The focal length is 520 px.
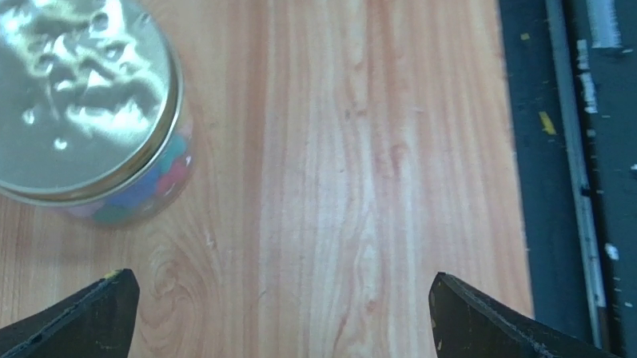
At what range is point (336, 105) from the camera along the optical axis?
0.26 metres

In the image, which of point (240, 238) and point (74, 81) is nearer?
point (74, 81)

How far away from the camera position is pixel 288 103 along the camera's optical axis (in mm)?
256

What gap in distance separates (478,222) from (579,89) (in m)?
0.09

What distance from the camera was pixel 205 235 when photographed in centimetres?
23.3

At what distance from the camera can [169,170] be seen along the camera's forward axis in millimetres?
208

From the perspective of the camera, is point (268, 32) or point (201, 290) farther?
point (268, 32)

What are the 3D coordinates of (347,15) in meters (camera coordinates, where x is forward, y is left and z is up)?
(0.273, -0.014, 0.083)

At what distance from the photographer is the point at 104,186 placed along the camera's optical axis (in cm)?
17.5

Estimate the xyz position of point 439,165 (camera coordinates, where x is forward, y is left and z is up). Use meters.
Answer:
(0.254, -0.058, 0.006)

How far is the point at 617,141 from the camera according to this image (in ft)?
0.87

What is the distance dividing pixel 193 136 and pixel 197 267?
62 mm

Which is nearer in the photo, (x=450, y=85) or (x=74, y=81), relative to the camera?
(x=74, y=81)

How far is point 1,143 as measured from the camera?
0.17 metres

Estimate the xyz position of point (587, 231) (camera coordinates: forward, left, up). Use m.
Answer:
(0.257, -0.129, -0.026)

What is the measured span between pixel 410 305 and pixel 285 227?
6.7 cm

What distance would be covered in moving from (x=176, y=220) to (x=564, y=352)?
180 millimetres

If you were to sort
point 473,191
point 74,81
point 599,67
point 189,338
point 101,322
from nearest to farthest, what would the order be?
point 101,322, point 74,81, point 189,338, point 473,191, point 599,67

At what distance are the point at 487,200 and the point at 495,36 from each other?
8.8 centimetres

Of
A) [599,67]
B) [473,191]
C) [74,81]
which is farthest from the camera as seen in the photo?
[599,67]

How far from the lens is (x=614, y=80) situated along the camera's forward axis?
0.27 metres

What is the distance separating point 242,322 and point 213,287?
0.067 feet

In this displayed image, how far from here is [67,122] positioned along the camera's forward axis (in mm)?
173
